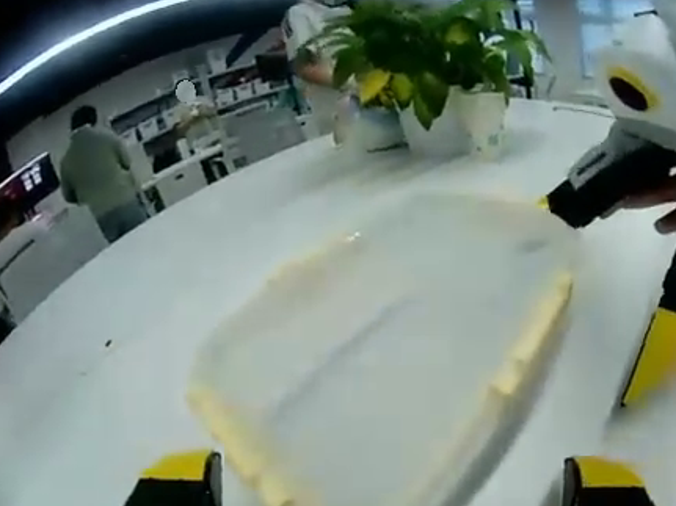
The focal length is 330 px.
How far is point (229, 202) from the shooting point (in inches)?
25.02

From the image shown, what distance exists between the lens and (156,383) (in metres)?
0.227

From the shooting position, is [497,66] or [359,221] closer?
[359,221]

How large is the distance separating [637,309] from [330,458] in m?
0.218

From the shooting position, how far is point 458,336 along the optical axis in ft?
0.611

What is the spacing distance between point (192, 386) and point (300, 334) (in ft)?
0.301

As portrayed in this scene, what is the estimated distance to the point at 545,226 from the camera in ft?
0.885

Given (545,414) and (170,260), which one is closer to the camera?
(545,414)

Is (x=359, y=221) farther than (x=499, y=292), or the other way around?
(x=359, y=221)

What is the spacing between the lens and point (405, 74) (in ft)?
1.426

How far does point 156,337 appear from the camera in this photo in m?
0.285

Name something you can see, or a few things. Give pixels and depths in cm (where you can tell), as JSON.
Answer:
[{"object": "potted plant", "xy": [439, 50], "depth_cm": 42.5}, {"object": "white round table", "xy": [71, 387]}, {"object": "clear plastic container", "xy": [385, 356]}]

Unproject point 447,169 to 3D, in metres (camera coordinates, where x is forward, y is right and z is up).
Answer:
(0.469, 0.159, 0.129)

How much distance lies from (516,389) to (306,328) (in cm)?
14.7

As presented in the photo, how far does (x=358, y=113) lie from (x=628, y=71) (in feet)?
1.994

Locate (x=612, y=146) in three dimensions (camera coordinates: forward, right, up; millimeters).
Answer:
(150, 167, 78)

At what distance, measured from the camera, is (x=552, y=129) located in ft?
2.114

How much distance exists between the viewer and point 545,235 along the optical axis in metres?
0.255
